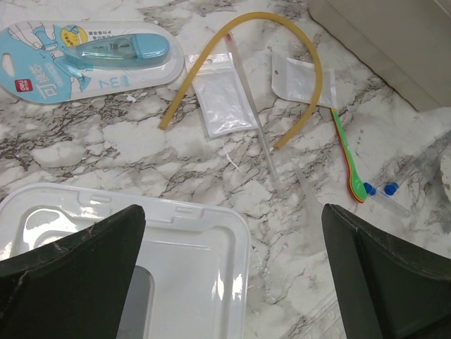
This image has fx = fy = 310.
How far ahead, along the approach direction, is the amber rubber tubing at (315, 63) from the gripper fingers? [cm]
The gripper's remaining advance to be level with the amber rubber tubing at (315, 63) is 28.1cm.

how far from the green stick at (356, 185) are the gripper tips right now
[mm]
The separation between the fingertips and the green stick at (356, 185) measures 277mm.

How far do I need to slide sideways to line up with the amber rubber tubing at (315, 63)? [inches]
The sideways correction needed to align the end effector with the amber rubber tubing at (315, 63) is 3.7in right.

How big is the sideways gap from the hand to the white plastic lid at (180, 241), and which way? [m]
The lateral offset of the white plastic lid at (180, 241) from the gripper fingertips is 0.055m left.

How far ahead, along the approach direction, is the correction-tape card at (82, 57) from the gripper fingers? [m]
The remaining forward travel before the fingers are even with the correction-tape card at (82, 57) is 0.179m.

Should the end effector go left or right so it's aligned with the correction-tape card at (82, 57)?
To grasp the correction-tape card at (82, 57), the jaws have to slide left.

